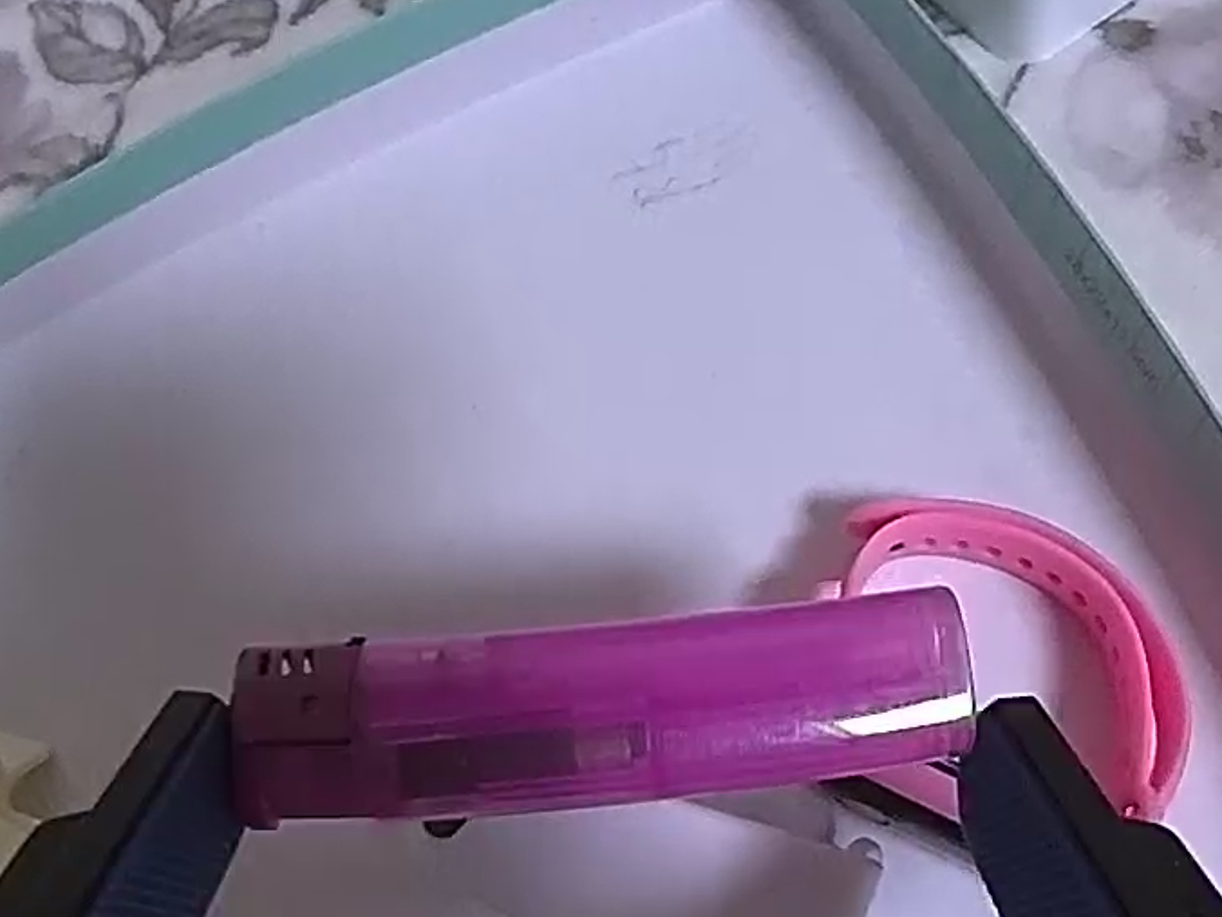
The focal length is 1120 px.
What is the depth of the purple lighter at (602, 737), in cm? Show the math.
True size ≈ 1.9 cm
Opposite edges: (592, 626), (609, 804)
Size in the image = √((609 - 592)² + (804 - 626)²) = 179 px
Distance = focal length · true size / size in the image = 1120 · 1.9 / 179 = 11.9 cm
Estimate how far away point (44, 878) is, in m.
0.08
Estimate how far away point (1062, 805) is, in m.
0.09
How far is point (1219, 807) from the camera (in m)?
0.15
